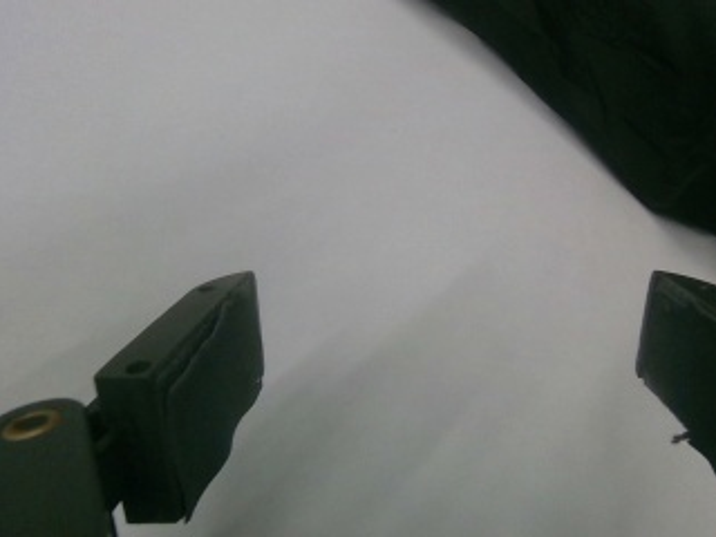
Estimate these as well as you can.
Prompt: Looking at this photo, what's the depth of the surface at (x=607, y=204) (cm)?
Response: approximately 17.4 centimetres

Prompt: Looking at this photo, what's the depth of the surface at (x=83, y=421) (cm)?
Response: approximately 6.3 centimetres

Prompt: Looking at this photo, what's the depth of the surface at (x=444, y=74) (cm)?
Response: approximately 20.5 centimetres

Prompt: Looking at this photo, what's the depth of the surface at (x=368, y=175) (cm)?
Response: approximately 16.7 centimetres

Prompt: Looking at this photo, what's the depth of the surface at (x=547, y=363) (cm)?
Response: approximately 13.6 centimetres

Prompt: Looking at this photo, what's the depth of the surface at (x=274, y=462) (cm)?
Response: approximately 11.5 centimetres

